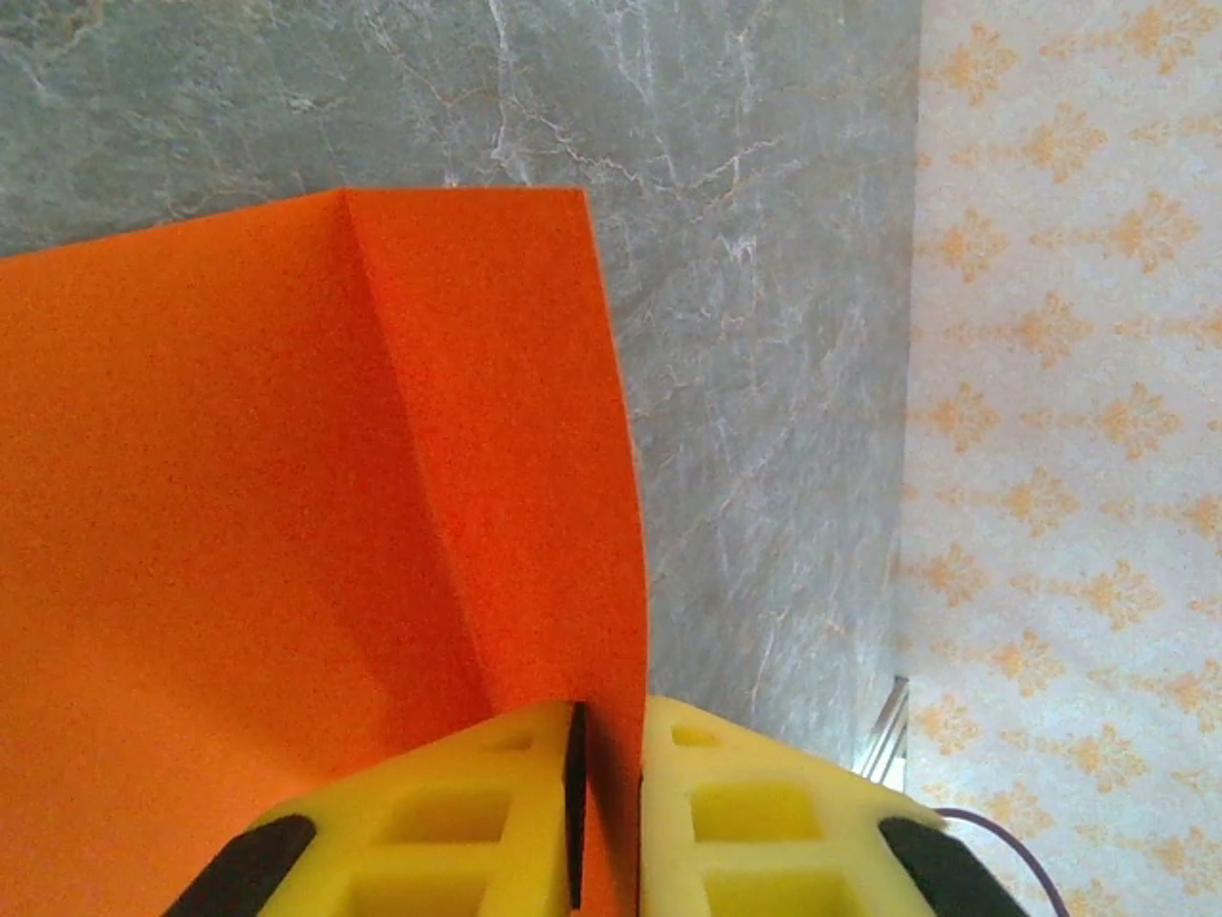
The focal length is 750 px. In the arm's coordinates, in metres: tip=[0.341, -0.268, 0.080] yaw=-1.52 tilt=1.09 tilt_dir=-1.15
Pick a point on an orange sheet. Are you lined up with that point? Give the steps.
Orange sheet: at (289, 574)
Where the gripper would land if lowered vertically: (300, 654)
Offset right in the image ≈ -0.001 m
Offset up in the image ≈ 0.014 m
Image right, in the arm's axes = (cos(yaw), sin(yaw)) = (cos(-1.52), sin(-1.52)) = (0.051, -0.999)
Image up, in the arm's axes = (-sin(yaw), cos(yaw)) = (0.999, 0.051)
Move = offset right × image right + offset up × image up = -0.001 × (0.051, -0.999) + 0.014 × (0.999, 0.051) = (0.014, 0.002) m
Goal = tip + move = (0.341, -0.268) + (0.014, 0.002) = (0.355, -0.266) m
Length of the move = √(0.014² + 0.002²) = 0.014 m
Lined up (within 0.02 m)? 0.014 < 0.02, so yes
